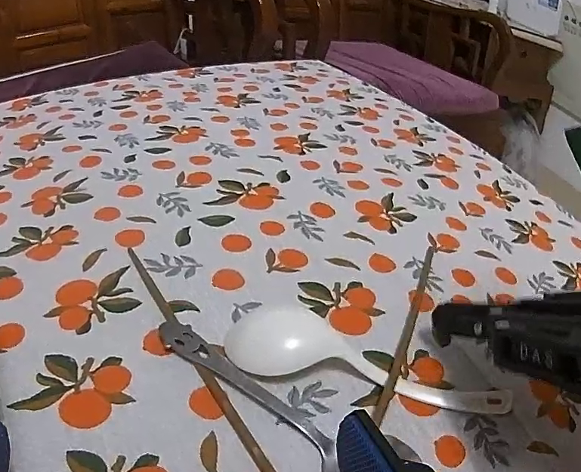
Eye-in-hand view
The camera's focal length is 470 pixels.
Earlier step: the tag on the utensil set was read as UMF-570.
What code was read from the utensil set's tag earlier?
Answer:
It was UMF-570.
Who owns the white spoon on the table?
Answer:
The photo can't tell me who owns it.
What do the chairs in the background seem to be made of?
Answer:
Their frames seem to be made of wood.
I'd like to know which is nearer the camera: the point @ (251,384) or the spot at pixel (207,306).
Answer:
the point @ (251,384)
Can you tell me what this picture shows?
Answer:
It shows a table covered with a fruit-print cloth, with a few eating utensils lying on it, parts of a gripper at the edge and wooden furniture behind.
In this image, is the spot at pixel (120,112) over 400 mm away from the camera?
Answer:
yes
